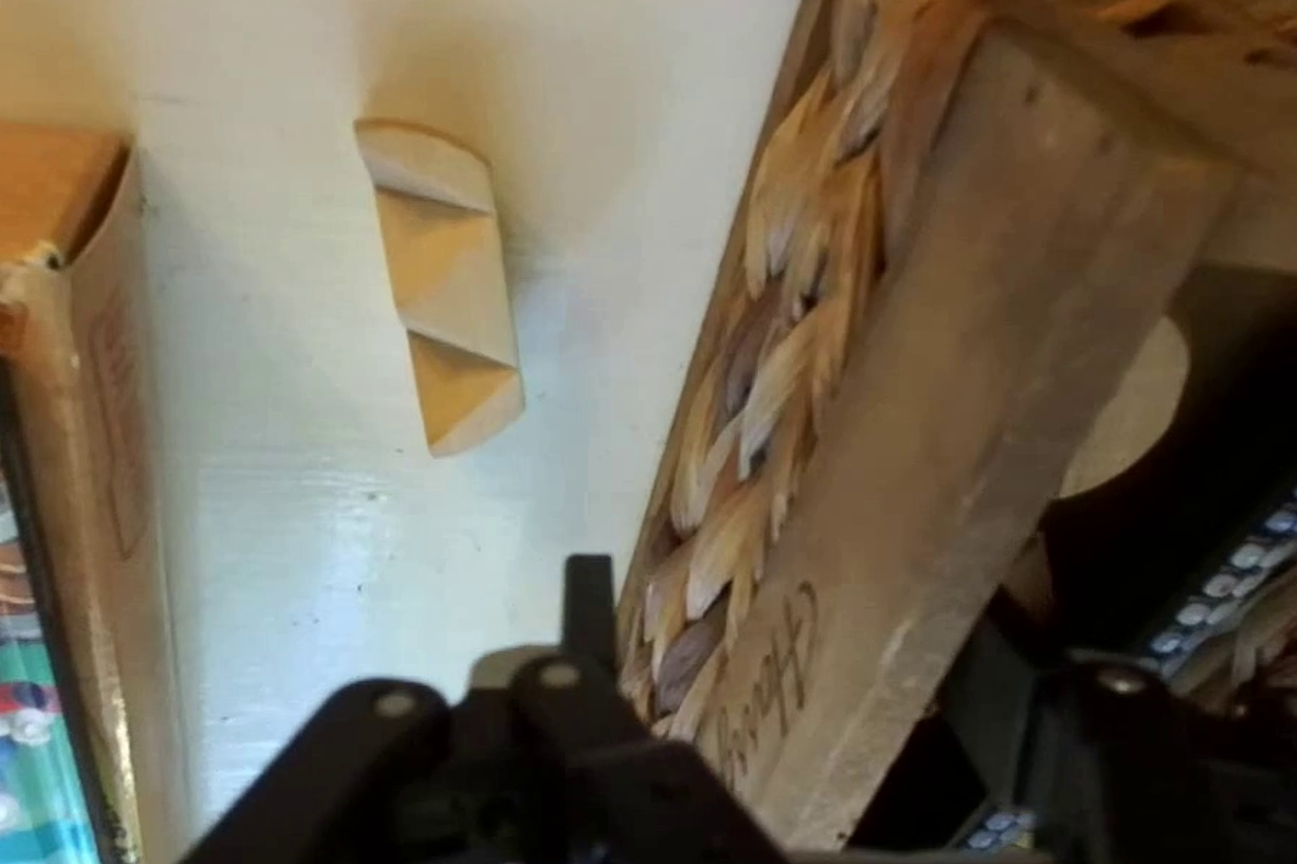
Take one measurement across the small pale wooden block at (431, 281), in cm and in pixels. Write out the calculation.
Actual span ≈ 2.2 cm
Endpoints: (393, 290), (502, 265)
Apparent span = √((502 − 393)² + (290 − 265)²) = 112 px
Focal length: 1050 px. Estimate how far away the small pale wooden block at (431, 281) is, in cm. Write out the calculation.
Depth = focal length × actual span / apparent span = 1050 × 2.2 / 112 = 20.6 cm
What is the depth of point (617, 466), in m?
0.271
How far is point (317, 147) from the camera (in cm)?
20.7
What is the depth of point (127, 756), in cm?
23.7
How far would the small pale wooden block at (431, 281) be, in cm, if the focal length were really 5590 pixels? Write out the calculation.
Depth = focal length × actual span / apparent span = 5590 × 2.2 / 112 = 109.8 cm
